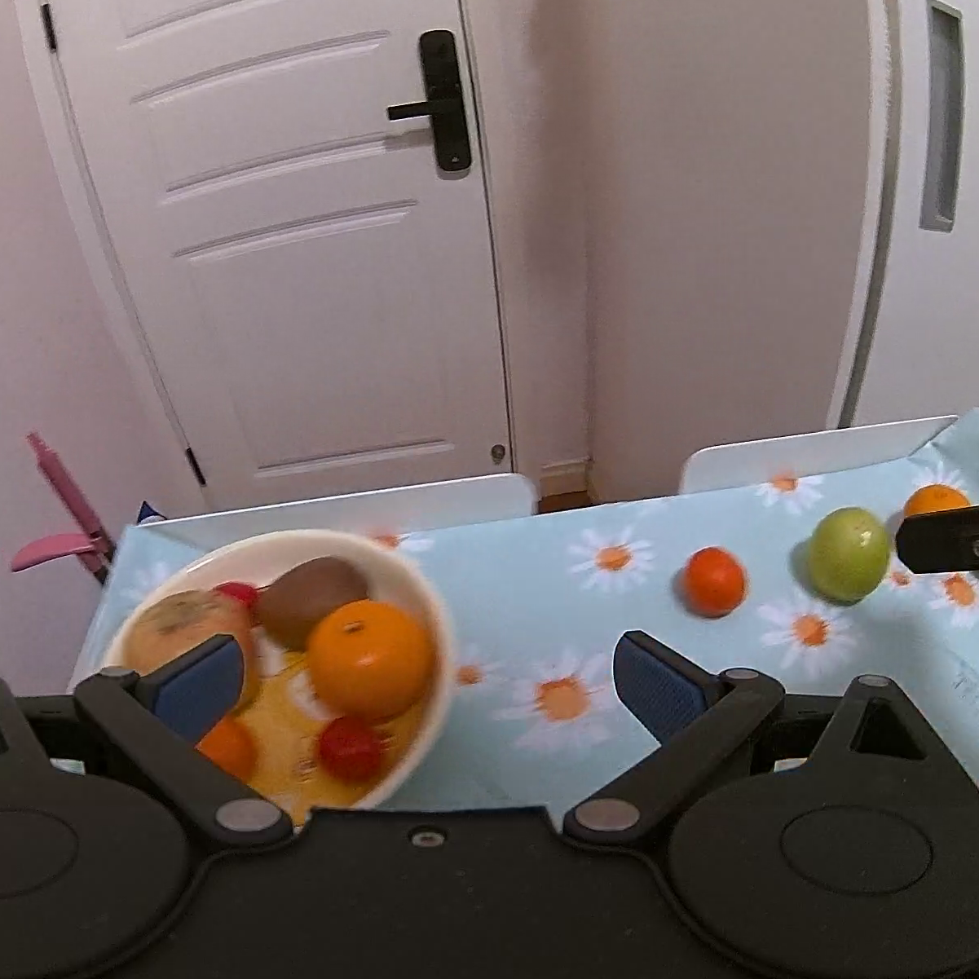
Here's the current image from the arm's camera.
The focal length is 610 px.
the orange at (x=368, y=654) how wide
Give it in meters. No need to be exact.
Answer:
0.06
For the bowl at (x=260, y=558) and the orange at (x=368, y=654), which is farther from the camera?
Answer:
bowl
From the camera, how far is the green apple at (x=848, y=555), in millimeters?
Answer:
286
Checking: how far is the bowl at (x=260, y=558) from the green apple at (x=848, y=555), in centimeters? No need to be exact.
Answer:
36
